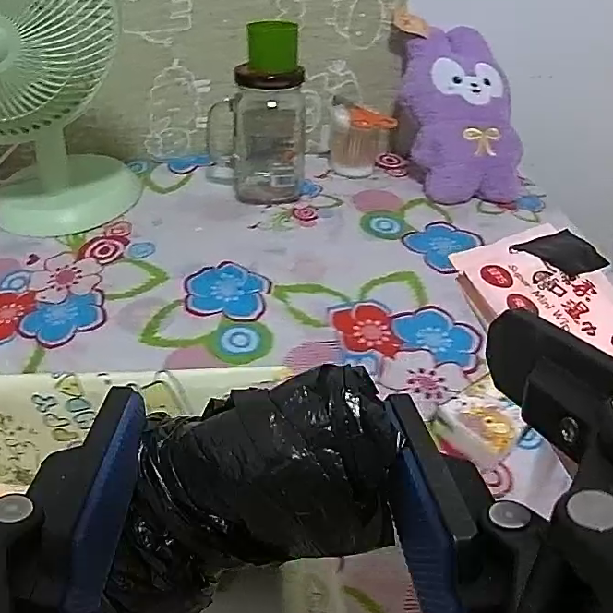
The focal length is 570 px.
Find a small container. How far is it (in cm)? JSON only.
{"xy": [359, 132], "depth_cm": 62.7}
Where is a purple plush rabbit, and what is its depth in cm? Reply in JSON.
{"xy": [467, 149], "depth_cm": 58.5}
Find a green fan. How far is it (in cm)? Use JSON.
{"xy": [0, 16], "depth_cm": 39.2}
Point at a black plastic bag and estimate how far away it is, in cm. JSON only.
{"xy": [277, 474], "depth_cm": 9.6}
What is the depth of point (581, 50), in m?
0.67
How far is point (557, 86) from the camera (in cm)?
69.7
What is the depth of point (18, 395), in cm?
24.8
